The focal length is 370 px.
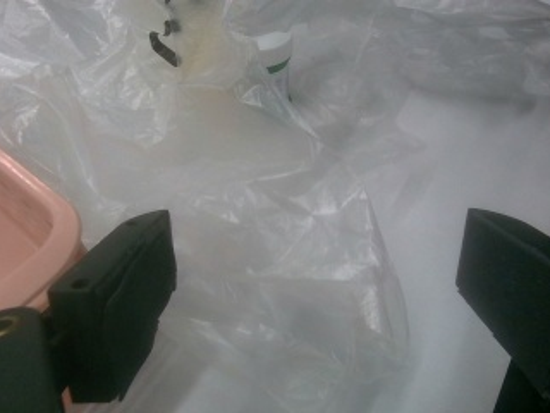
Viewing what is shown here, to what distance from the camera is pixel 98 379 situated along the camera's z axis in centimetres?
6.6

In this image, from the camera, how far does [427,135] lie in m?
0.248

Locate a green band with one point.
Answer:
(279,67)

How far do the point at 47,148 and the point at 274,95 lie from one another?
147mm

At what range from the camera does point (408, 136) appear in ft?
0.811

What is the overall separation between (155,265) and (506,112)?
0.269 metres

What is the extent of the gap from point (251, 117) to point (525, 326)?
20.8 centimetres

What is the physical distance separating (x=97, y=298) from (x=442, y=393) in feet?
0.489

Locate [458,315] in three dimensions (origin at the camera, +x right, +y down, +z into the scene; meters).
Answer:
(0.087, 0.052, 0.174)

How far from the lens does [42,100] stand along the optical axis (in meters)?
0.250

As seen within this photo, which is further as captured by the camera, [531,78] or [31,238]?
[531,78]

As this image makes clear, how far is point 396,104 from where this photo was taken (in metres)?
0.265

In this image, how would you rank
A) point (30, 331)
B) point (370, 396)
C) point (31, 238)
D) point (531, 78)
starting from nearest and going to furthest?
point (30, 331)
point (370, 396)
point (31, 238)
point (531, 78)

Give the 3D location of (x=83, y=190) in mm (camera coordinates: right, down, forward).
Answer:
(-110, -9, 214)

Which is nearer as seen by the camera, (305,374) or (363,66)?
(305,374)

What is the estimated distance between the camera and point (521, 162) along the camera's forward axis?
9.11 inches

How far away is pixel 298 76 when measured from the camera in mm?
283

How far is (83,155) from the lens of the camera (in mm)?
230
